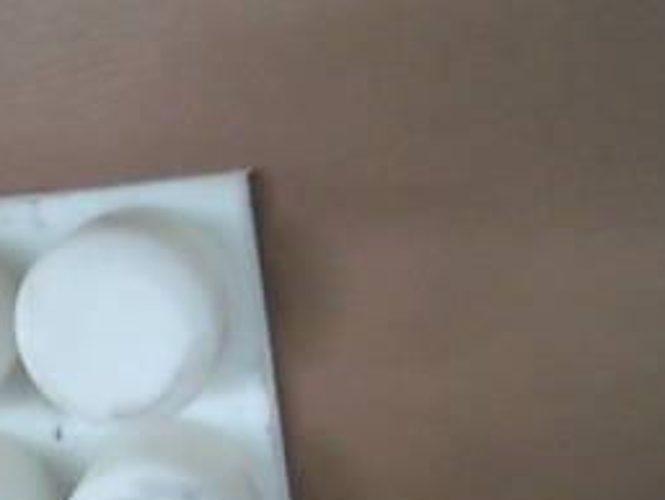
[request] In the actual world, the point at (648,322) is how far from the point at (441,224)?
A) 0.6 in B) 1.2 in
[reply] B
[request] Can you tell how far the point at (327,472) is from the camera?
A) 3.0 in B) 6.0 in C) 4.2 in D) 2.1 in
[reply] B
[request] Compute the depth of the point at (195,143) in camera coordinates.
A) 5.6 in B) 2.9 in
[reply] A
[request] How far are the point at (327,472) and the point at (195,143) from each other?
A) 4.2 in B) 2.1 in C) 0.5 in D) 1.0 in
[reply] B
[request] How far away does the point at (495,16) sit from the point where this was shot?
A) 3.3 in B) 13.5 in C) 8.4 in D) 5.3 in
[reply] D
